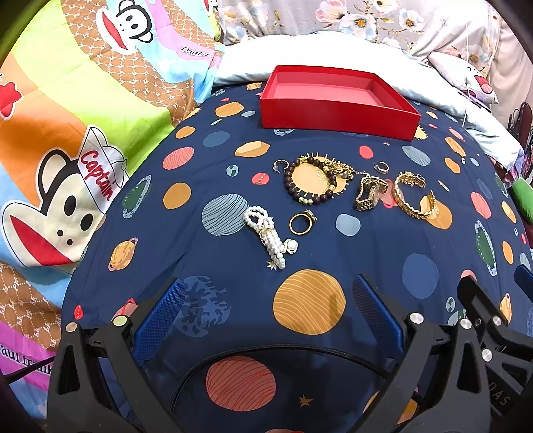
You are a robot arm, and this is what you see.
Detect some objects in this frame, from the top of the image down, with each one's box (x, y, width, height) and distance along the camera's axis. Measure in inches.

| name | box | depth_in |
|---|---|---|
| red box | [260, 66, 161, 75] | 13.9 |
| gold ring | [374, 161, 16, 13] | 8.6 |
| gold chain bracelet | [329, 161, 40, 19] | 8.5 |
| gold bangle | [392, 172, 44, 47] | 7.9 |
| gold bangle | [354, 176, 34, 35] | 7.7 |
| white pearl bracelet | [242, 206, 56, 63] | 6.8 |
| gold ring | [289, 209, 28, 26] | 7.3 |

